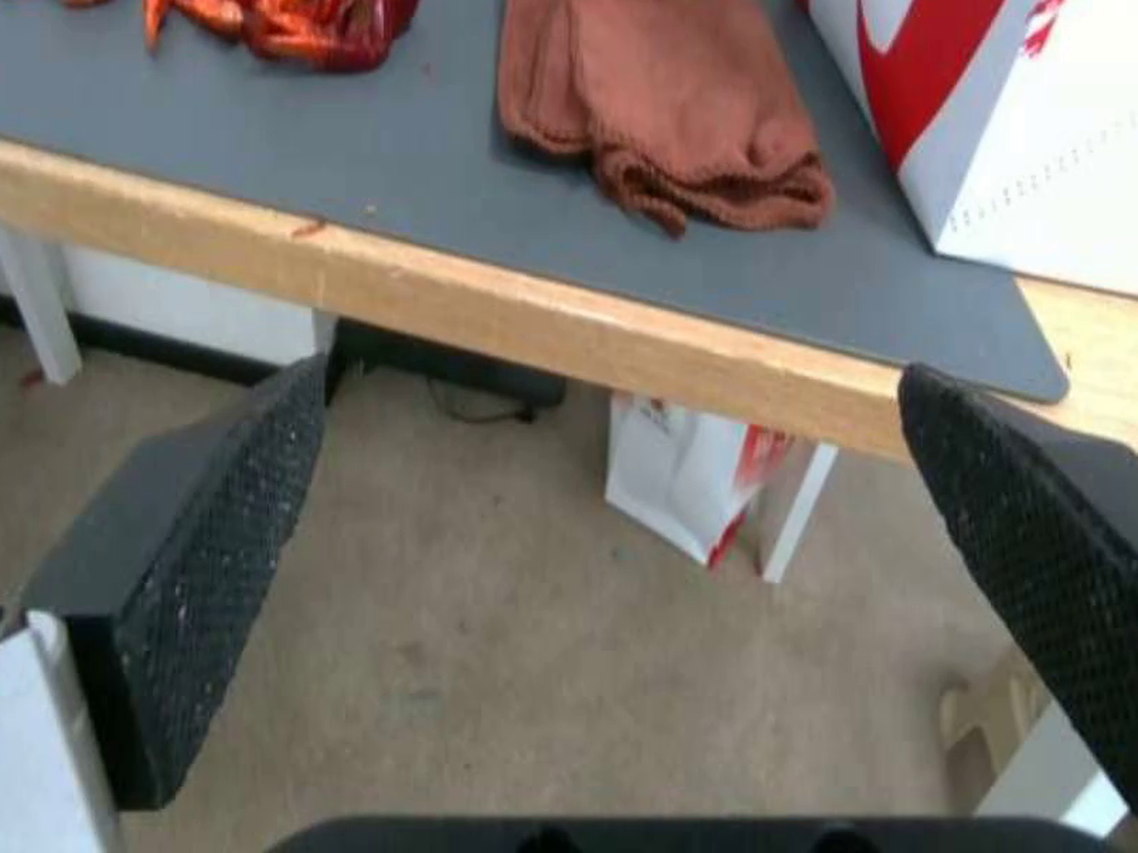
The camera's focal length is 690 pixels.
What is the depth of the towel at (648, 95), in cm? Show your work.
Real span ≈ 14.9 cm
Endpoints: (498, 55), (818, 141)
Span in the image = √((818 - 498)² + (141 - 55)²) = 331 px
Distance from the camera = focal length × real span / span in the image = 690 × 14.9 / 331 = 31.1 cm
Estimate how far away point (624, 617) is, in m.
1.05
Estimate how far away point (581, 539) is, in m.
1.11
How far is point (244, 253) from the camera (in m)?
0.25
